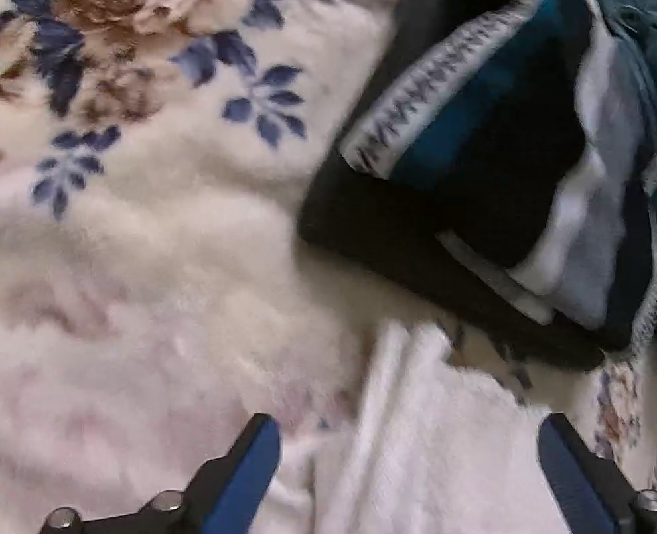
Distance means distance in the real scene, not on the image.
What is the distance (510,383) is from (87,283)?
25.1 centimetres

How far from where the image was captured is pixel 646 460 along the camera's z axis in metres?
0.419

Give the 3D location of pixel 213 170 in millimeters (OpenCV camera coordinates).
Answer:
(-47, -39, 156)

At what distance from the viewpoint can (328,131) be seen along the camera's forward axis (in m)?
0.193

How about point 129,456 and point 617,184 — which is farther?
point 617,184

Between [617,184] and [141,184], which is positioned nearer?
[141,184]

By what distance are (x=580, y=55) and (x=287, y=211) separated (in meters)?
0.194

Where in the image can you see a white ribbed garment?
(424, 520)

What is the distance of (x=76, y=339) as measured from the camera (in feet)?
0.391

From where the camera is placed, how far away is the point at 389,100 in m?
0.152

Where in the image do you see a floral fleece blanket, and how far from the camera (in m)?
(105, 268), 0.129 m

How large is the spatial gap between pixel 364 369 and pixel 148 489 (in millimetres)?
111

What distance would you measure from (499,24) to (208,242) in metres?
0.151

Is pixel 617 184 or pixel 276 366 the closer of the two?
pixel 276 366

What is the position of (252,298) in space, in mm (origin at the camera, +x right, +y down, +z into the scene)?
(-31, 12, 161)

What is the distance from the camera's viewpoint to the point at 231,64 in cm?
16.4

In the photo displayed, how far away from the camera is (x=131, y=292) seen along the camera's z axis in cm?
13.3

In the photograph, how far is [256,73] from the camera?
0.563ft

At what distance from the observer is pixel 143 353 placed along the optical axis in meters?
0.133
